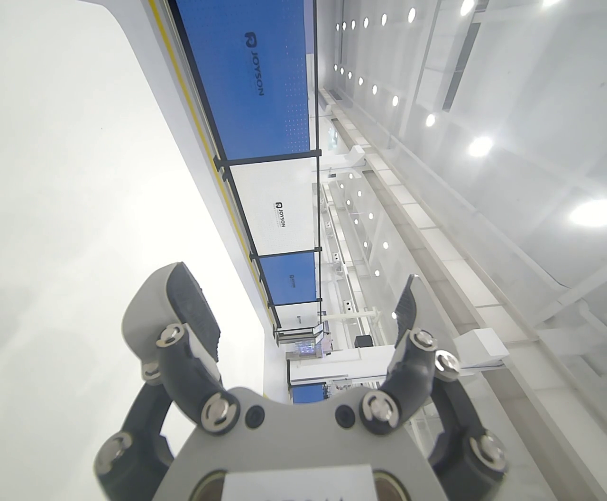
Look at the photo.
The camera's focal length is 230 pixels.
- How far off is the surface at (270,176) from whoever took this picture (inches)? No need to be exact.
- Approx. 83 in
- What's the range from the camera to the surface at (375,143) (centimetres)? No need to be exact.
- Approx. 489 cm
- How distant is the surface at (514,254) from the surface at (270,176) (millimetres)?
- Approx. 3014 mm
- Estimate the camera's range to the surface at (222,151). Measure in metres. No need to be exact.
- Approx. 2.13 m
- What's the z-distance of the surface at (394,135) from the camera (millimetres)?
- Approx. 4214 mm
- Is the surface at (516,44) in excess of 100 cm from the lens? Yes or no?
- Yes
